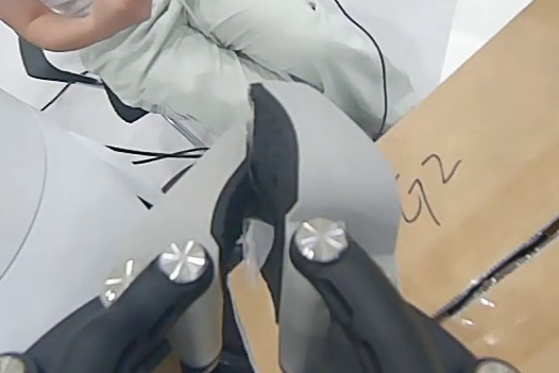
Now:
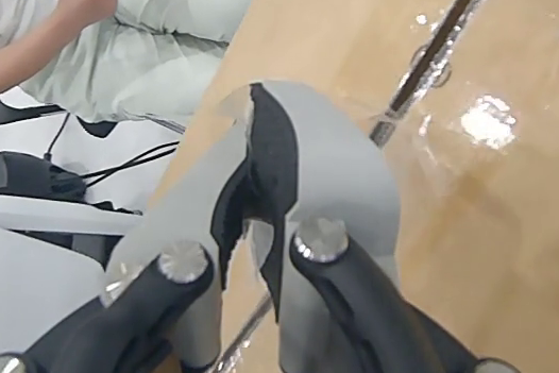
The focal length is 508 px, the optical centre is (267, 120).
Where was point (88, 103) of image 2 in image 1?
[137, 88]
